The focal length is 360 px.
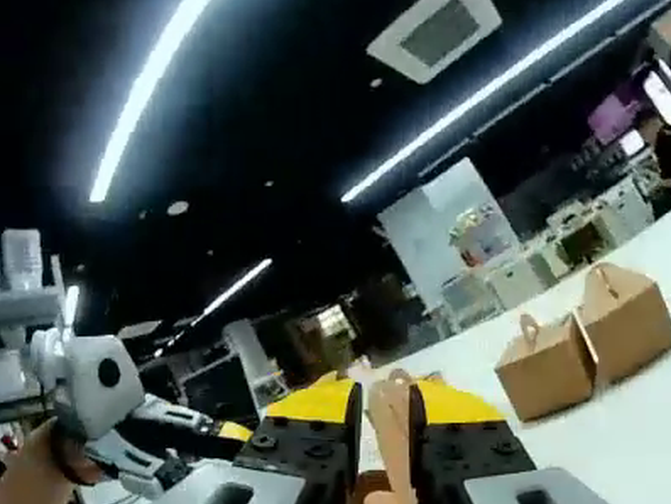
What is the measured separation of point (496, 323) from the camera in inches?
38.89

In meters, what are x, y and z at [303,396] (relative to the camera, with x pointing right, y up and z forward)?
(-0.010, -0.042, 0.098)

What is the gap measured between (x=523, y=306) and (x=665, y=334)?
2.569ft

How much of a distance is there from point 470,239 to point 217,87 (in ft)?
10.282

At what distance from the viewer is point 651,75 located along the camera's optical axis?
3.455 meters

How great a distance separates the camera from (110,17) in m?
1.240

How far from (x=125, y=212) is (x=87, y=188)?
584mm

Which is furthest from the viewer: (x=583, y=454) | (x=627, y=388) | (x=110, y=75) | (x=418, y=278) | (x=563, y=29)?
(x=418, y=278)

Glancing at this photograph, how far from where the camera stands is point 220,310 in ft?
19.134

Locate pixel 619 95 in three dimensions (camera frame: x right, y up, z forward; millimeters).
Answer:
(2367, 1280, 2083)

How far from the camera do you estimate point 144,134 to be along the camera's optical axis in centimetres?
220.1

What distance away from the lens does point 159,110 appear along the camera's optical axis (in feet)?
6.798

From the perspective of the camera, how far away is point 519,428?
1.125 ft

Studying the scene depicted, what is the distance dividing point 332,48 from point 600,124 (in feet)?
7.881

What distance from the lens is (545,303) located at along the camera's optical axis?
85.0 cm

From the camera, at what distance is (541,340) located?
0.353 m

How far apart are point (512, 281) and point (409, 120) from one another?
188.9 centimetres

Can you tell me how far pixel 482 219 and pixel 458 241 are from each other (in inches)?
15.04

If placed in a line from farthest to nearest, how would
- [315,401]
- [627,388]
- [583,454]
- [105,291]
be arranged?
[105,291], [627,388], [583,454], [315,401]

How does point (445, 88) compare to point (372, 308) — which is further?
point (372, 308)

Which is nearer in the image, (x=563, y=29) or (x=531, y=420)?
(x=531, y=420)

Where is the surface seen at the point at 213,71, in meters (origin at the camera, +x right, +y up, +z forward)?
(-0.809, 1.110, 1.973)

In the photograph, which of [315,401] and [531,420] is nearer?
[315,401]
